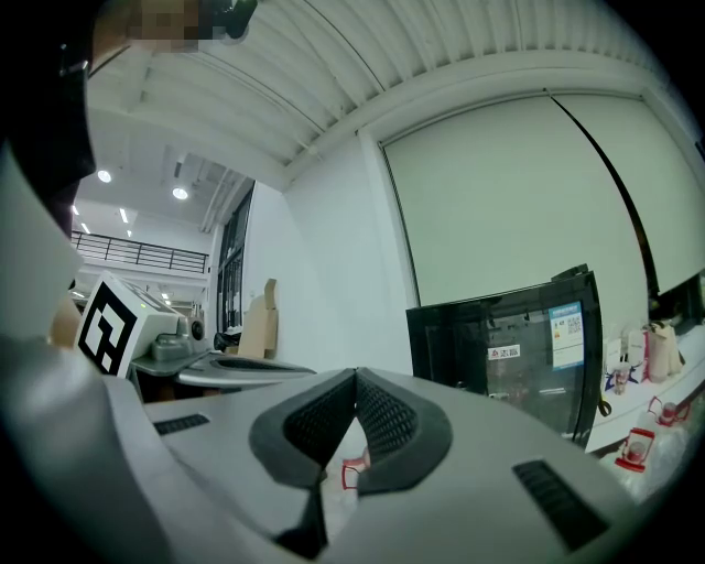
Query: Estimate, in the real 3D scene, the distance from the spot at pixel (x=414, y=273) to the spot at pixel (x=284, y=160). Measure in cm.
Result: Roughly 193.6 centimetres in a straight line.
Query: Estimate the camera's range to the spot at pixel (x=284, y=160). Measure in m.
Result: Around 1.611 metres.
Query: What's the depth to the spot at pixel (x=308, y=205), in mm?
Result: Looks like 1509 millimetres.
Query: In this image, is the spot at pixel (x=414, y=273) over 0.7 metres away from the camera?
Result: yes
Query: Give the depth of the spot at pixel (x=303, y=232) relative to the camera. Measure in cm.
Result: Estimated at 150.1 centimetres.
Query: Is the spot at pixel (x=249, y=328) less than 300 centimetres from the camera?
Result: yes
